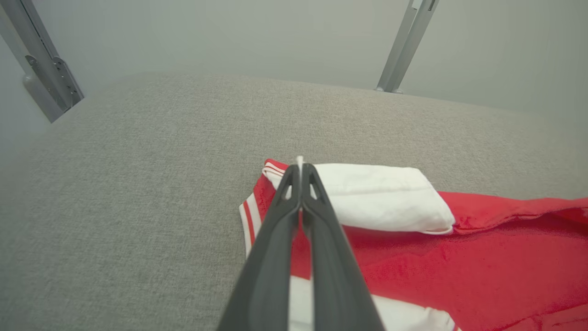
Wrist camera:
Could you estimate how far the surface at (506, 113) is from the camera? 16.3 in
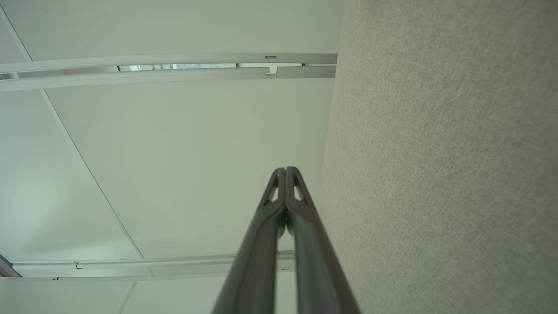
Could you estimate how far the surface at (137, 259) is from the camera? 46.9 in
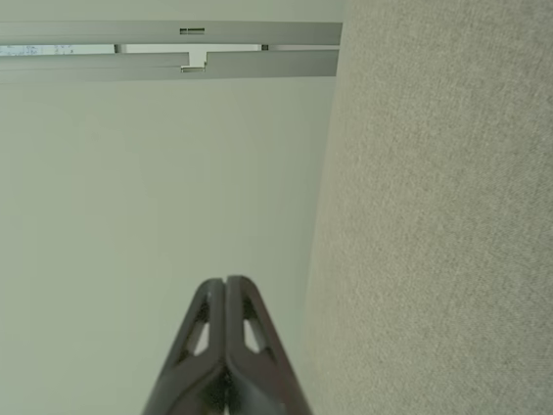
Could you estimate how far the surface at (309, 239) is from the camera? 35.3 in
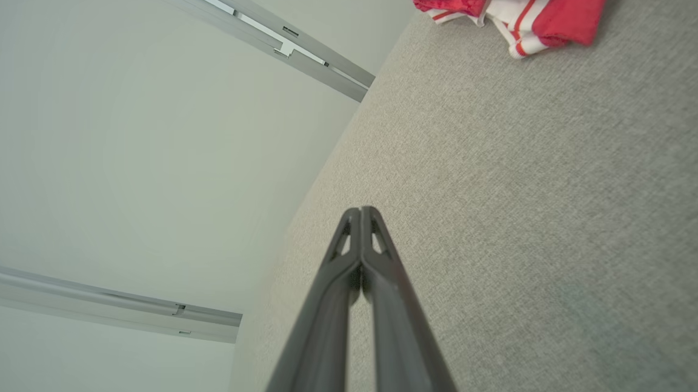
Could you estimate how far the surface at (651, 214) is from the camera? 4.4 in
